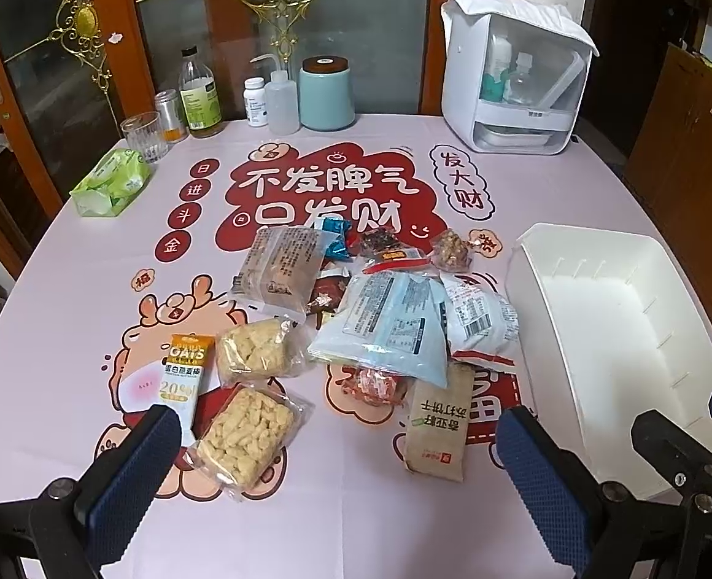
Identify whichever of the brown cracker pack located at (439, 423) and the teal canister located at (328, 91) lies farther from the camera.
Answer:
The teal canister.
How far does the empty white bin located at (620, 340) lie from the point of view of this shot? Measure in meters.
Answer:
0.397 meters.
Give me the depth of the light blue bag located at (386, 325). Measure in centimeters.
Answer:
35.5 centimeters.
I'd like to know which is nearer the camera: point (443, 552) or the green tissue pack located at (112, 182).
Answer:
Point (443, 552).
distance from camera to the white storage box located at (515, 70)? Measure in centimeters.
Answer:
54.6 centimeters.
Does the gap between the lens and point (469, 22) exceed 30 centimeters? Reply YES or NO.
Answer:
YES.
